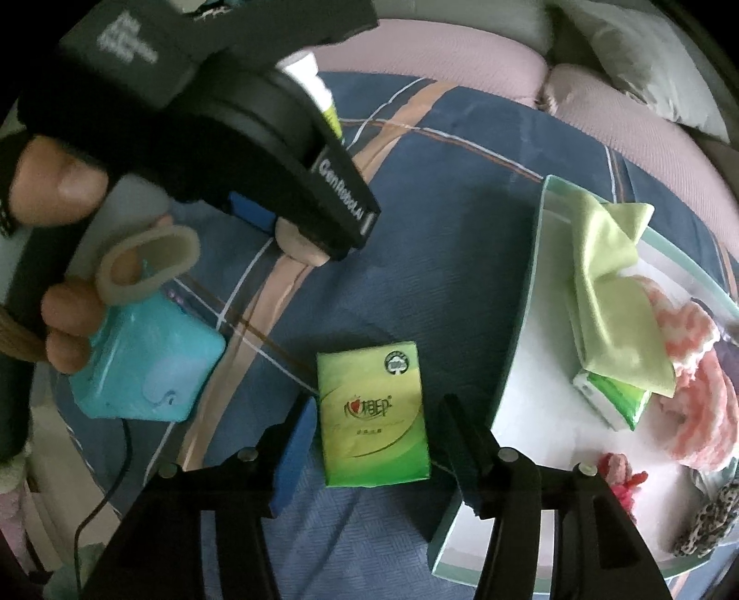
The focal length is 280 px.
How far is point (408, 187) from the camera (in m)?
0.176
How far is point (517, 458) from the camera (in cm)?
7.2
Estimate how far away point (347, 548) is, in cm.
11.1
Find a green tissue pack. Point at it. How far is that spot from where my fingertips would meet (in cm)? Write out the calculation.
Where the fingertips would meet: pixel (376, 403), depth ≈ 12.9 cm
Green tissue pack: pixel (373, 430), depth ≈ 11.0 cm
Forward = object depth - fingertip depth = 11.0 - 12.9 = -1.9 cm
Right of the fingertips ≈ -0.1 cm
Down from the fingertips ≈ 0.6 cm
Straight-line distance = sqrt(forward^2 + right^2 + down^2) = sqrt((-1.9)^2 + (-0.1)^2 + 0.6^2) = 2.0 cm
